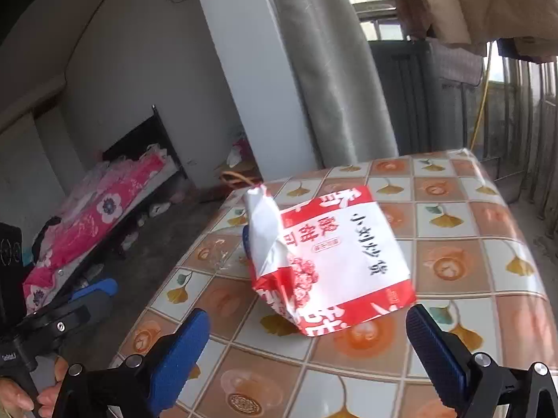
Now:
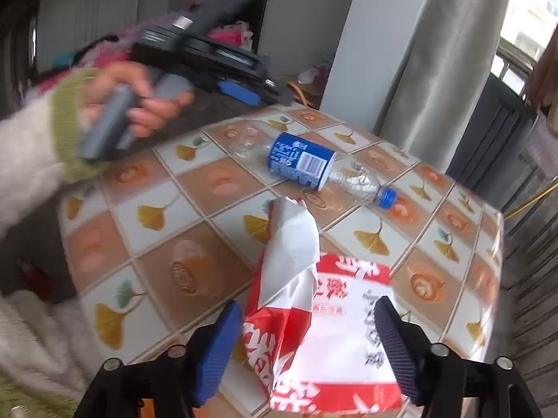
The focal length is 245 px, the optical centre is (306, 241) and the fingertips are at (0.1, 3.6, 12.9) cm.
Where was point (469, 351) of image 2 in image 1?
[523, 287]
